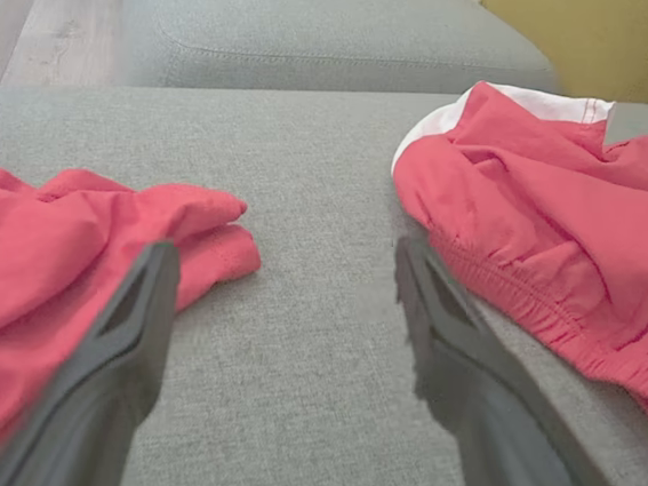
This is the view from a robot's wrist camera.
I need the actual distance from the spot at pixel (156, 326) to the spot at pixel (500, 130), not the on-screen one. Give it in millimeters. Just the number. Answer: 279
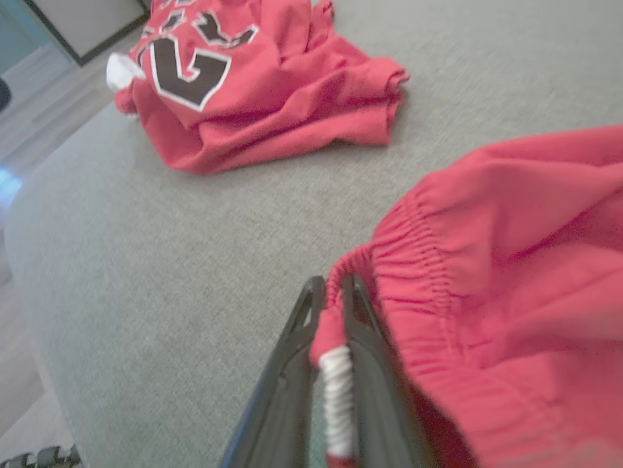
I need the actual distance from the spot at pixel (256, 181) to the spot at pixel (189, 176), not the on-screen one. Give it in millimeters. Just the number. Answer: 66
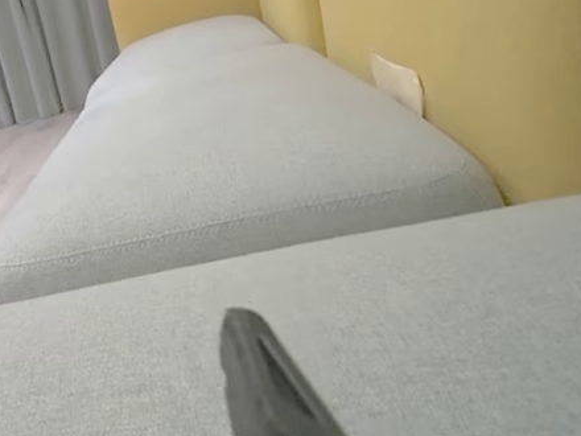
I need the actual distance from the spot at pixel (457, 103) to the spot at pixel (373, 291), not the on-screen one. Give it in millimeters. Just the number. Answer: 509
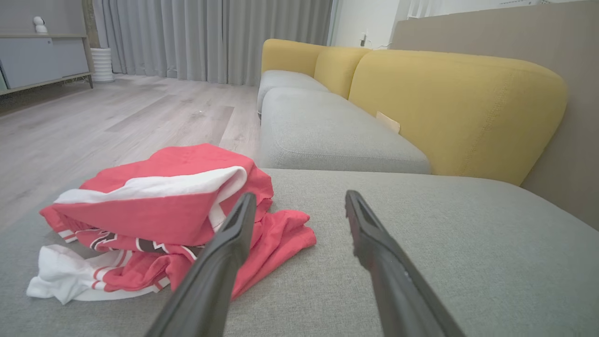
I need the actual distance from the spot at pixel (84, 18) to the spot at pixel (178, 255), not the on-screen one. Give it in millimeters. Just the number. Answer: 3592
